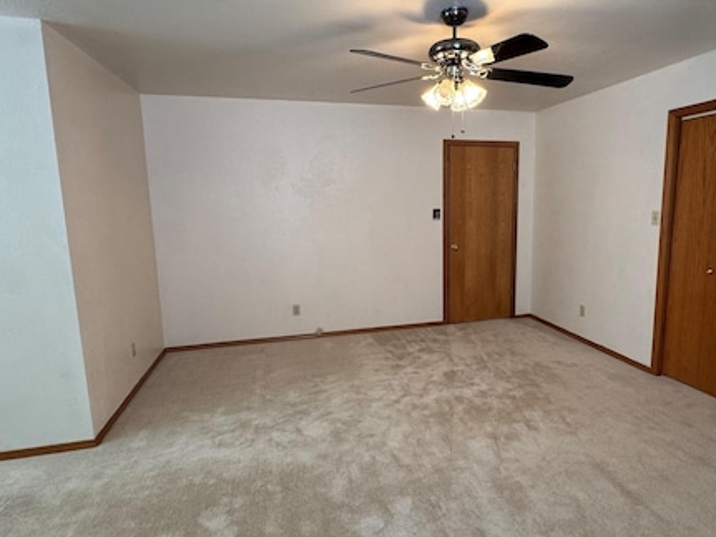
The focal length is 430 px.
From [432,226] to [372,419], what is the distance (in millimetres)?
2348

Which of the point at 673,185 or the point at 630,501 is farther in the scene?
the point at 673,185

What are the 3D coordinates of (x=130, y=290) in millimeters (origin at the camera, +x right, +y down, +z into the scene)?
(-1684, 158, 3415)

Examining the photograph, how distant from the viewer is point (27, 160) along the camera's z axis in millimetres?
2432

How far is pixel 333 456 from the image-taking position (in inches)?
95.5

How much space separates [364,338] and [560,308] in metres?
2.08

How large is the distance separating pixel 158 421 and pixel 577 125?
424cm

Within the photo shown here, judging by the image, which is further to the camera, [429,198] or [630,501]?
[429,198]

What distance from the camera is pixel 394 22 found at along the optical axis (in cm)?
224

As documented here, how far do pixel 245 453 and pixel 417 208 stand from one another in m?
2.86

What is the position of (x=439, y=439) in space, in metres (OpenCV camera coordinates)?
(0.50, 1.01, 2.51)

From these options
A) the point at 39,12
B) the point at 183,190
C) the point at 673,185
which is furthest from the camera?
the point at 183,190

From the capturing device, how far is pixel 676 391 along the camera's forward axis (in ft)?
9.47

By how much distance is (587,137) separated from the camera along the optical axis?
3.75m

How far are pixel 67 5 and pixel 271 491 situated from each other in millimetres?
2551

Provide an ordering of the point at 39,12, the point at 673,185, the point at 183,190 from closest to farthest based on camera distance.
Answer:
the point at 39,12 < the point at 673,185 < the point at 183,190

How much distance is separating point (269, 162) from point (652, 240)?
3385 mm

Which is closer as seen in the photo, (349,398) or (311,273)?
(349,398)

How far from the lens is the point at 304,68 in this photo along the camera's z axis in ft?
10.1

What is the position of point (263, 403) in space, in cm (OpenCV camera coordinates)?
(-64, 95, 311)

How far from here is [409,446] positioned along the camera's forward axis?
2.46 m

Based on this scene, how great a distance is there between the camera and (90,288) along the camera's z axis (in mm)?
2766

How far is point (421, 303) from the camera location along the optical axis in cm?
463
